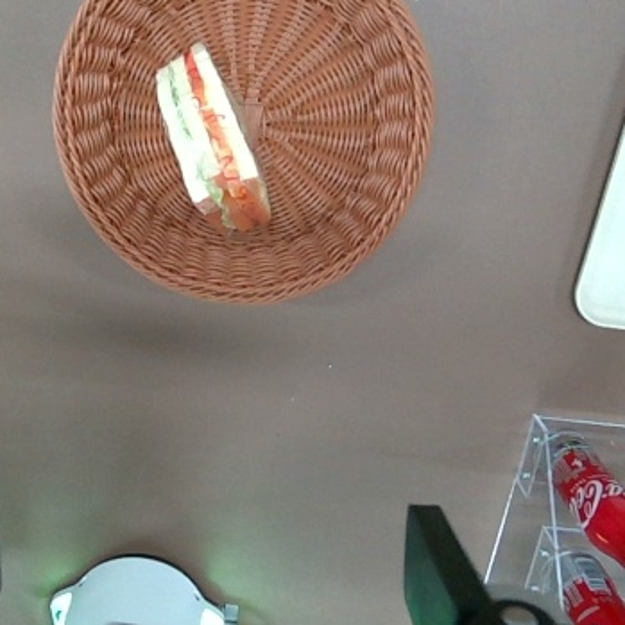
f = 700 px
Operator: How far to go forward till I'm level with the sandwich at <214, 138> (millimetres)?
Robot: 358 millimetres from the fingertips.
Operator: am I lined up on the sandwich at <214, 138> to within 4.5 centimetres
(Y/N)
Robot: N
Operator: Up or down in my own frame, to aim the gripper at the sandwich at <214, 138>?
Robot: It's up.
